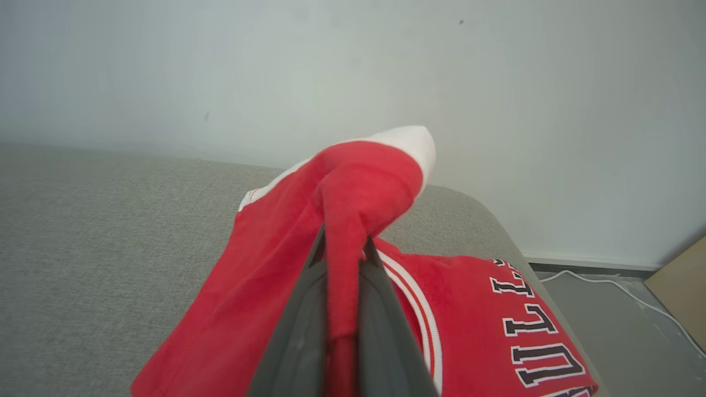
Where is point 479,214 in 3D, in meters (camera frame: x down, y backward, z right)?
(-0.006, -0.327, 0.153)

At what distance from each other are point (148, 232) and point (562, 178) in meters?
0.674

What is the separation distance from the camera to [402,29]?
374 millimetres

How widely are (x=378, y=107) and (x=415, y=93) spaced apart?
63 millimetres

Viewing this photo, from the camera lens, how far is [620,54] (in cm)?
38.9

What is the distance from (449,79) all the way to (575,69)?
19.7 centimetres

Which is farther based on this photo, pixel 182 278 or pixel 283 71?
pixel 283 71

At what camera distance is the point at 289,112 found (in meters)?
0.448

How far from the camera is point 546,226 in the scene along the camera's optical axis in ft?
2.021

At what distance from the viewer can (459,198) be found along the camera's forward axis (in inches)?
13.52

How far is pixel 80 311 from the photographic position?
0.152m

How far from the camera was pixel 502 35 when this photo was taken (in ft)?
1.239

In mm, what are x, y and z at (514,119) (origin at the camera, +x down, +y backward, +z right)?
(-172, -459, 278)

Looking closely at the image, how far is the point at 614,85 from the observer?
1.374 feet

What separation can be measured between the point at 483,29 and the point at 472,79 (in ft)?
0.219

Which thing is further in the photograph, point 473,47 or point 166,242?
point 473,47

